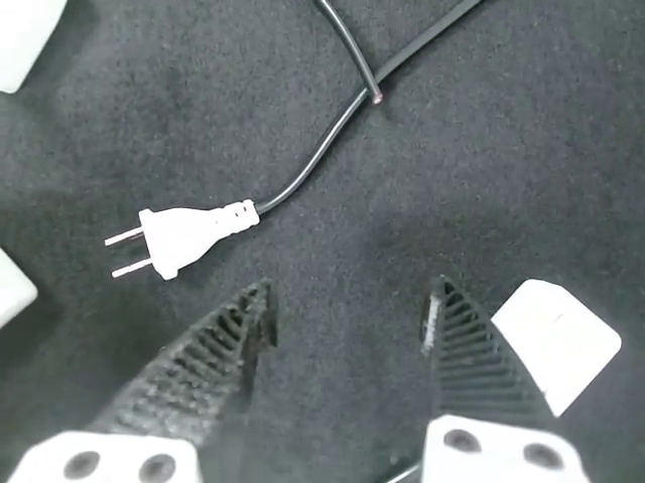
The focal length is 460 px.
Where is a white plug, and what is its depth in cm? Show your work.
Location: (179, 233)
Edge pixels: (180, 208), (185, 264)
Apparent size = sqrt((185 - 180)**2 + (264 - 208)**2) = 56 px
Actual size ~ 2.0 cm
Distance from the camera = focal length * actual size / apparent size = 460 * 2.0 / 56 = 16.4 cm
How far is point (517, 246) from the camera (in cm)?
15.5
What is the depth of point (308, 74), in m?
0.161
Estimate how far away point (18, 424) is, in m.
0.171
